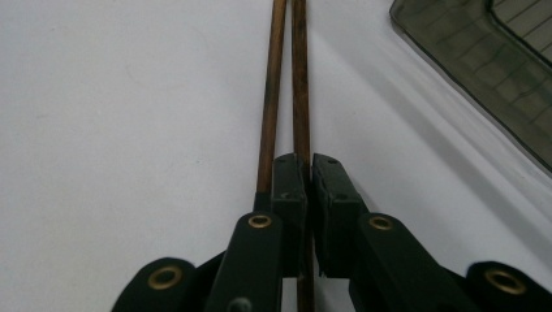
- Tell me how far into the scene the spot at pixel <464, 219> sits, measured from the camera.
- ~0.108 m
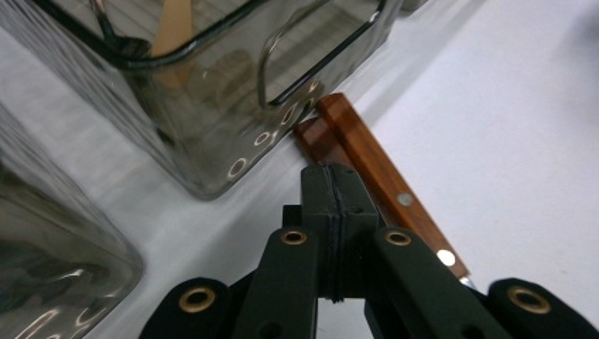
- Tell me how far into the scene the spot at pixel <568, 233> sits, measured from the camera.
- ~0.139 m
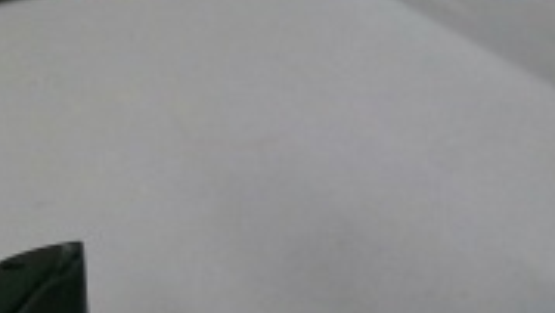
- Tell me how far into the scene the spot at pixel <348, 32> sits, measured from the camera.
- ~0.206 m
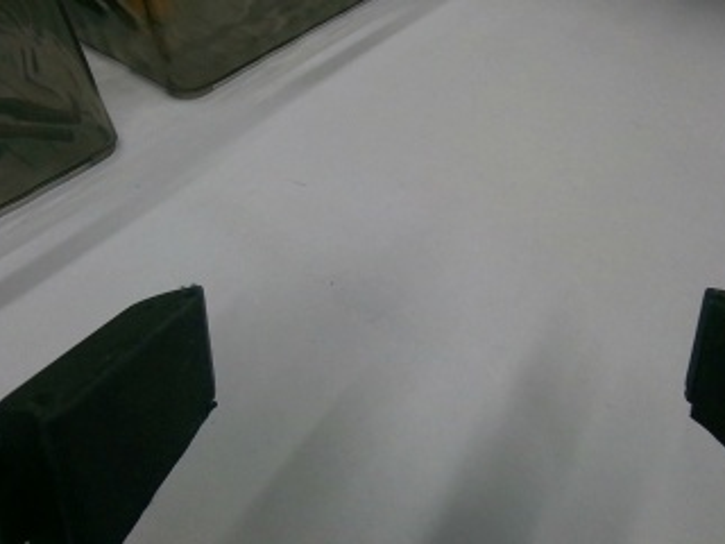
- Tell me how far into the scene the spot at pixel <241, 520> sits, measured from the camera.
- ~0.117 m
